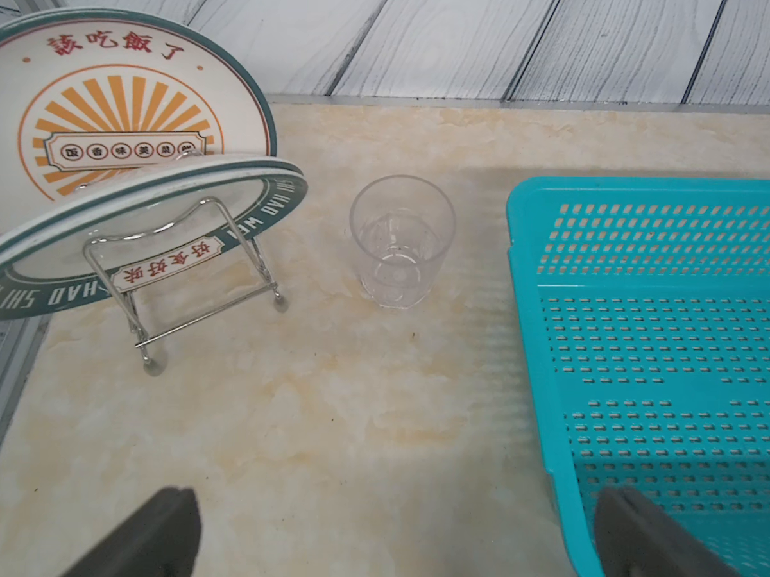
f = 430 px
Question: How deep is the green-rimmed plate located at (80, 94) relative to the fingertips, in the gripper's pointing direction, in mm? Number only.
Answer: 212

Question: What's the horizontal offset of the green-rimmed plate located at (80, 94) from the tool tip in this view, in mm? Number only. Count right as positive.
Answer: -184

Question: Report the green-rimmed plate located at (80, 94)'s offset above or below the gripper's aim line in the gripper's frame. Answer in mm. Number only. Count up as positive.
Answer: 50

